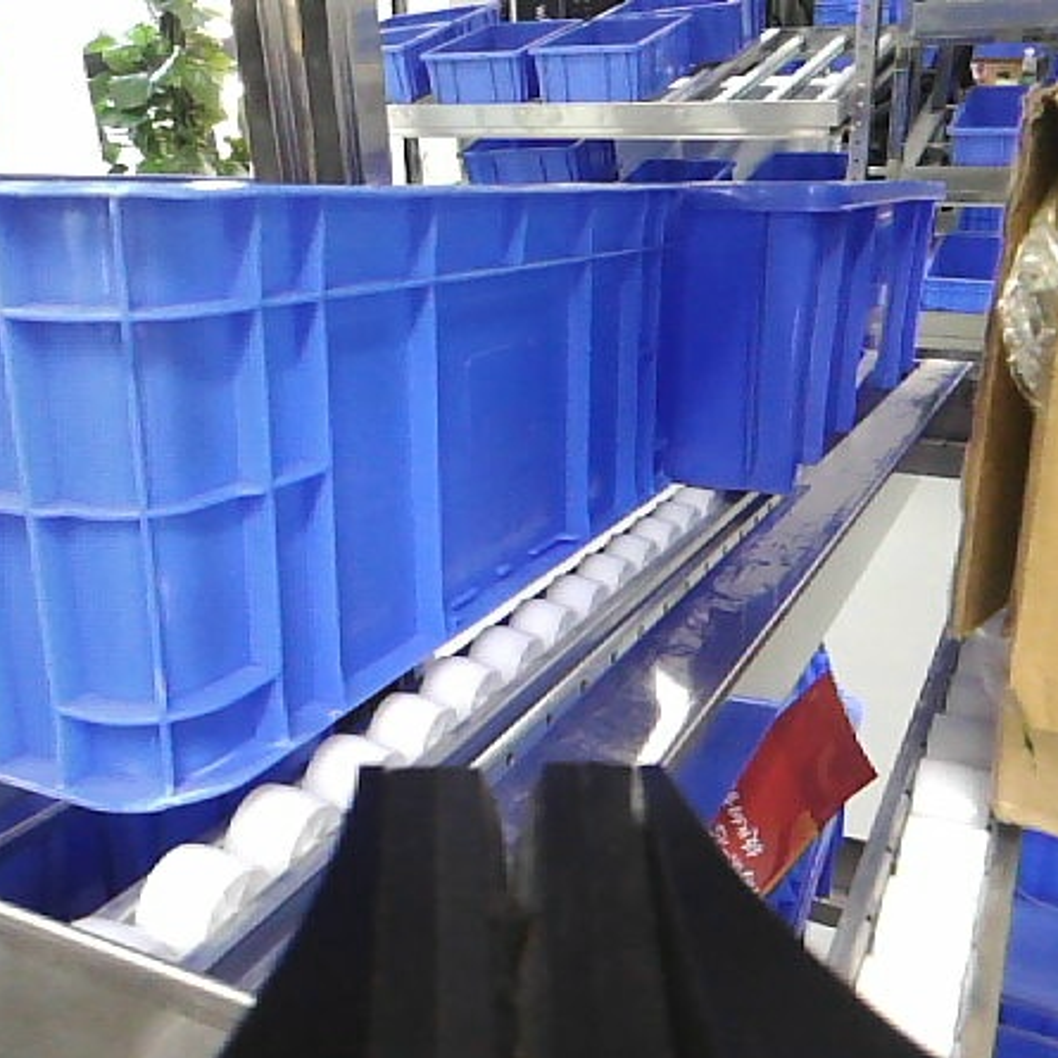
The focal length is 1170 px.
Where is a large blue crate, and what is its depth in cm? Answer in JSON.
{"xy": [136, 469], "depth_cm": 29.1}
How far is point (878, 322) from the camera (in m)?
0.856
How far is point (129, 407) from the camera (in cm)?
28.6
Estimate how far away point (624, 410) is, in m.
0.576
